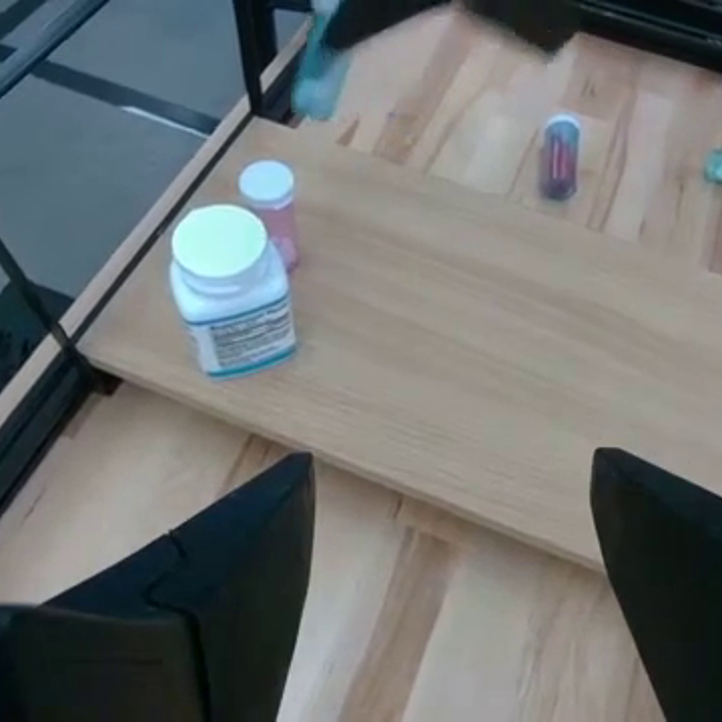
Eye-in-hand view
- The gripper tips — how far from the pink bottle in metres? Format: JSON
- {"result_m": 0.246}
